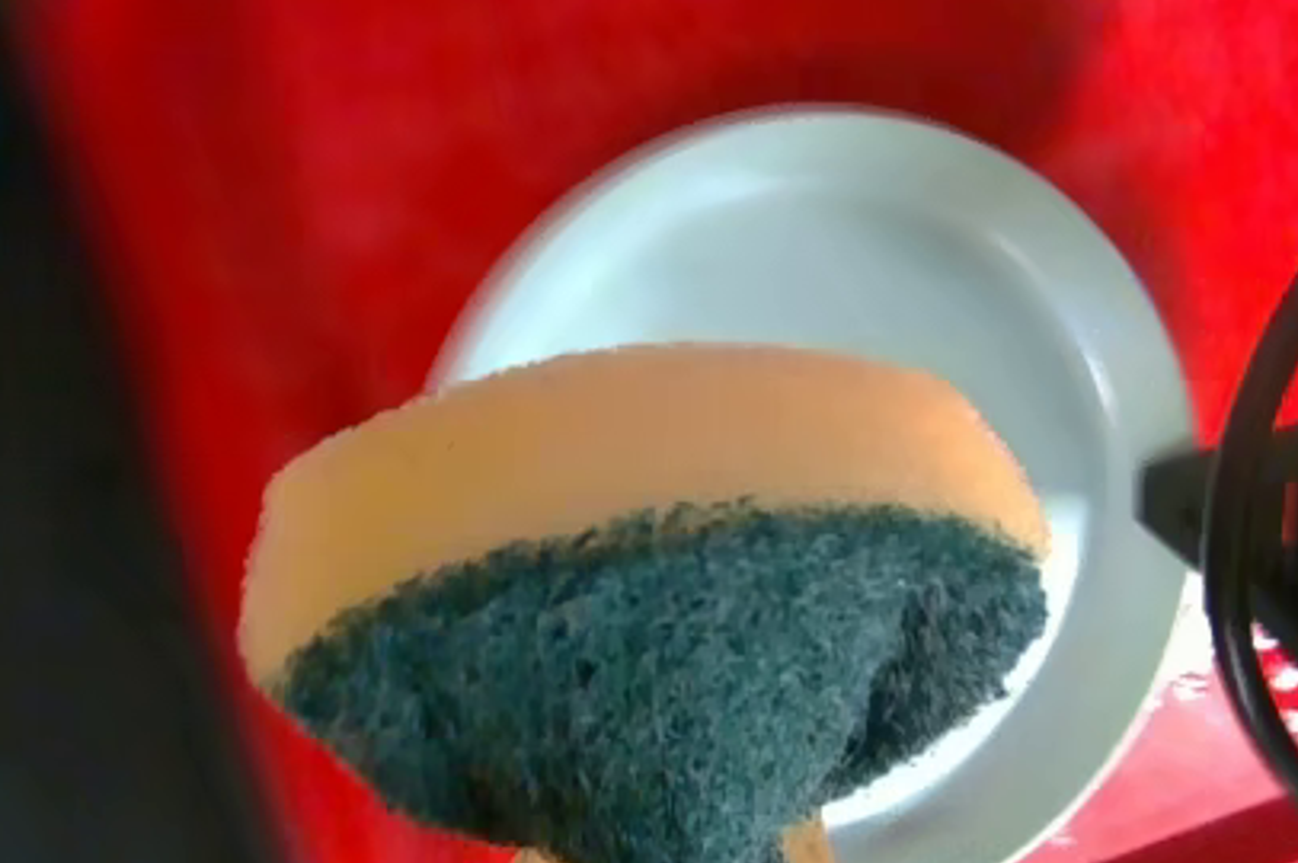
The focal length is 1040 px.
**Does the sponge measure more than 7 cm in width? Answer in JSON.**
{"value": false}

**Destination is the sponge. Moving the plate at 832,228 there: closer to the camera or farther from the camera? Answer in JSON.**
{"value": "closer"}

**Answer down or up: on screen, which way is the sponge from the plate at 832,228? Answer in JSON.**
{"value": "down"}

